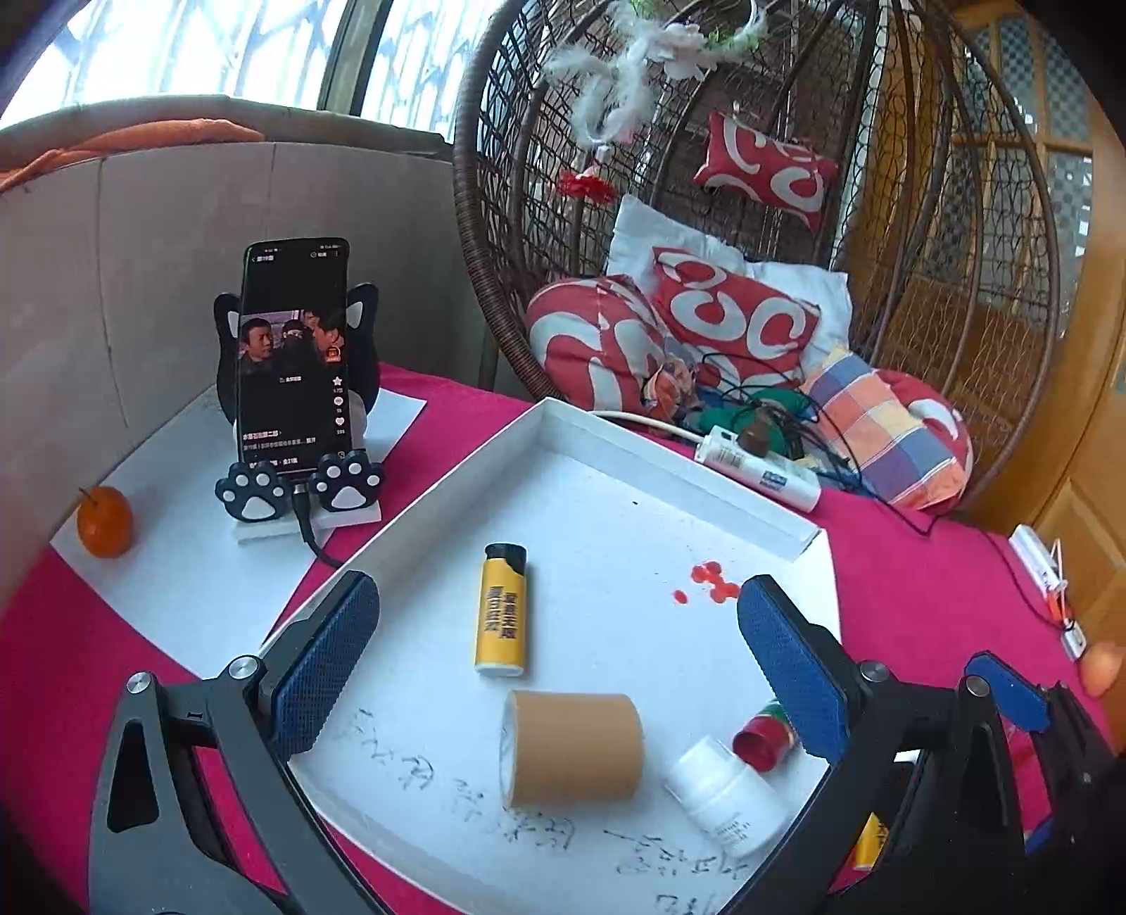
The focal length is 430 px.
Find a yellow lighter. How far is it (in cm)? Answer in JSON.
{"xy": [501, 609], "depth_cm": 20.7}
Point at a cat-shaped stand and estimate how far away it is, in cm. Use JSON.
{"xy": [364, 352], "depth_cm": 27.5}
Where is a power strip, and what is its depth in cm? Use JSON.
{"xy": [757, 468], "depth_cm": 37.2}
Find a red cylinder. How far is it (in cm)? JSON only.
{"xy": [763, 735], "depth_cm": 16.3}
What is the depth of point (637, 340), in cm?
45.7
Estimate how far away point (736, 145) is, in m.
0.672
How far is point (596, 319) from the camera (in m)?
0.440
